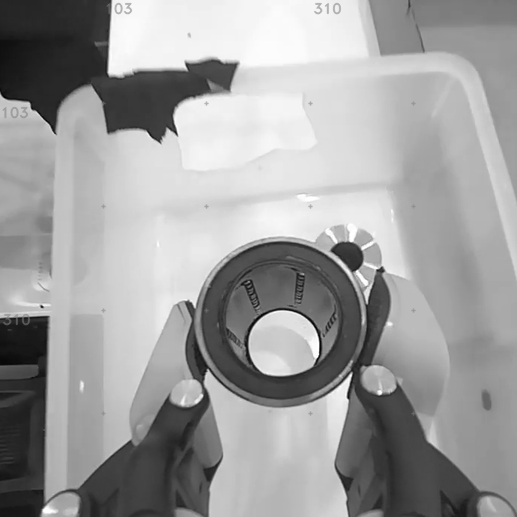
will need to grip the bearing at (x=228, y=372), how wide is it 5.1 centimeters.
